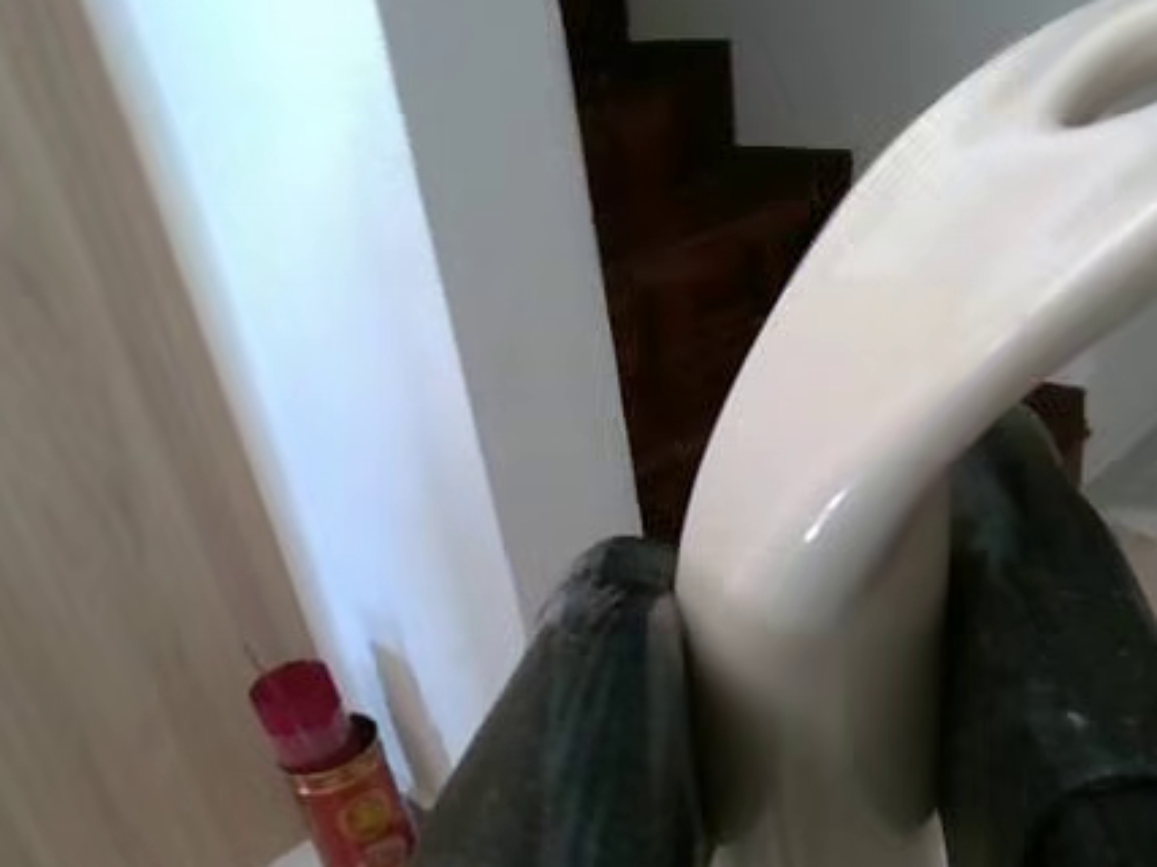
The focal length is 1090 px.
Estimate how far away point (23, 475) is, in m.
0.972
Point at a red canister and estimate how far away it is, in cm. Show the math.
Position in the image: (329, 746)
Endpoints: (304, 811), (389, 774)
Apparent size = √((389 - 304)² + (811 - 774)²) = 93 px
Physical size ≈ 8.5 cm
Distance = focal length × physical size / apparent size = 1090 × 8.5 / 93 = 99.6 cm
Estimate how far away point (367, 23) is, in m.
0.704
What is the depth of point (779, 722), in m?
0.073
